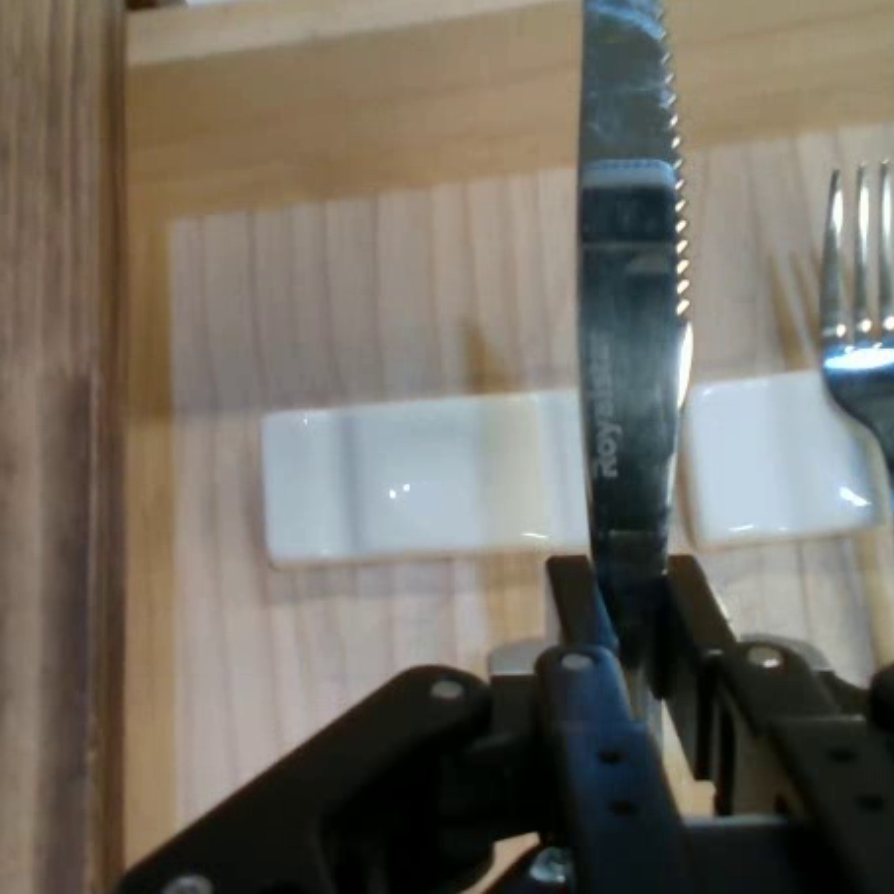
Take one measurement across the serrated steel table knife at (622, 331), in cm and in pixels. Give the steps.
Physical size ≈ 1.5 cm
Endpoints: (579, 333), (687, 330)
Apparent size = sqrt((687 - 579)^2 + (333 - 330)^2) = 108 px
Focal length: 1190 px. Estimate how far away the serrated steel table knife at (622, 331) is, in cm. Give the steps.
Distance from the camera = focal length * physical size / apparent size = 1190 * 1.5 / 108 = 16.5 cm
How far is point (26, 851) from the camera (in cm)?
23.3
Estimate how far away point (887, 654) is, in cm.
31.7
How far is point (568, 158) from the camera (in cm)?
36.1
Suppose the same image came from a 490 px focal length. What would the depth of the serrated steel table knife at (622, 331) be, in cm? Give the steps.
Distance from the camera = focal length * physical size / apparent size = 490 * 1.5 / 108 = 6.8 cm
